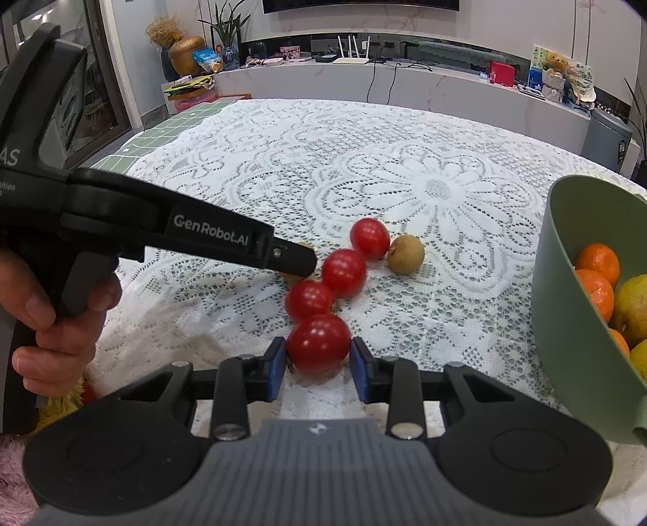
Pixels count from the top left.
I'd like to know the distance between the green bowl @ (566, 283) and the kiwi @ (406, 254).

11.2 centimetres

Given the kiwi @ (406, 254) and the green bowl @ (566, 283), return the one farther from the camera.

the kiwi

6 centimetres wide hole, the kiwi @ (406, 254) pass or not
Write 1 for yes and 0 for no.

1

